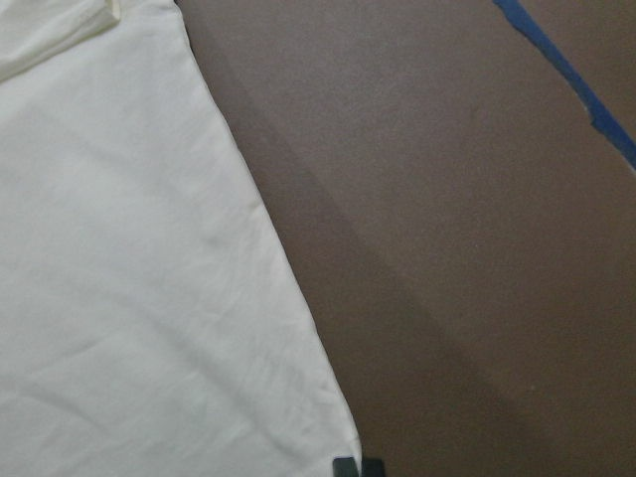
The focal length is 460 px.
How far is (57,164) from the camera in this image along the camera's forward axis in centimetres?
26.0

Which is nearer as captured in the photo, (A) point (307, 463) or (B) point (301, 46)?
(A) point (307, 463)

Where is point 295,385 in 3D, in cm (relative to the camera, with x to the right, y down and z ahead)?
(-1.0, 6.4, 20.0)

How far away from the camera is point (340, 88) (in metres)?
0.240

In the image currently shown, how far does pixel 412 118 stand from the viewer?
22.8 centimetres

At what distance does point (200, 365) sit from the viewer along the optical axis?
214 mm

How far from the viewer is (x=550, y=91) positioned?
0.217 m

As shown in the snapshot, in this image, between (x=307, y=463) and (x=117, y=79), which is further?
(x=117, y=79)

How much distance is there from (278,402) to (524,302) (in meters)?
0.114

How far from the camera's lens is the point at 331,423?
0.189 m

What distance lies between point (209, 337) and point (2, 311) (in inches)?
4.66

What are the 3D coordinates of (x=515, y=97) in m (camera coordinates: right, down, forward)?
(0.094, -0.067, 0.220)

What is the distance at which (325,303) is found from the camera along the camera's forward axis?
0.212 m

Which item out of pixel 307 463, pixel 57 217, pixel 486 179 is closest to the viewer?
pixel 307 463

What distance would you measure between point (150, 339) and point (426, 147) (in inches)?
6.40

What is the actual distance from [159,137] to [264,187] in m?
0.069

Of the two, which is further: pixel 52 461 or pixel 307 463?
pixel 52 461

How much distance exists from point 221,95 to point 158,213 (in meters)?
0.073

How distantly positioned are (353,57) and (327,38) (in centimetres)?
2.0

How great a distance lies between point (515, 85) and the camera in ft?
0.726

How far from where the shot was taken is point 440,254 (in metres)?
0.208

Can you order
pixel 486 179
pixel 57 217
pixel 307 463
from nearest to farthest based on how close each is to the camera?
pixel 307 463, pixel 486 179, pixel 57 217

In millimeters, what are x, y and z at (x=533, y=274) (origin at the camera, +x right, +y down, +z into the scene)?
(92, 16, 197)
